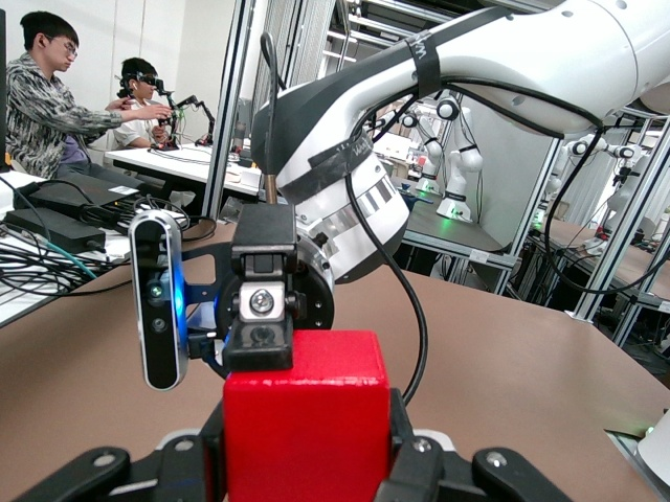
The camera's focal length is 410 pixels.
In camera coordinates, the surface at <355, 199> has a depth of 31.7 cm.
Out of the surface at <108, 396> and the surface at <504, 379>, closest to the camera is the surface at <108, 396>.
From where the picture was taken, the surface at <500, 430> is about 61.5 cm away.
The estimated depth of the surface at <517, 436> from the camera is 60.8 cm.
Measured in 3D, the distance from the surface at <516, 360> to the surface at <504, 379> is 11.6 cm.
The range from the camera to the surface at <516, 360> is 86.2 cm.
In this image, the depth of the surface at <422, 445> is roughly 11.4 cm.
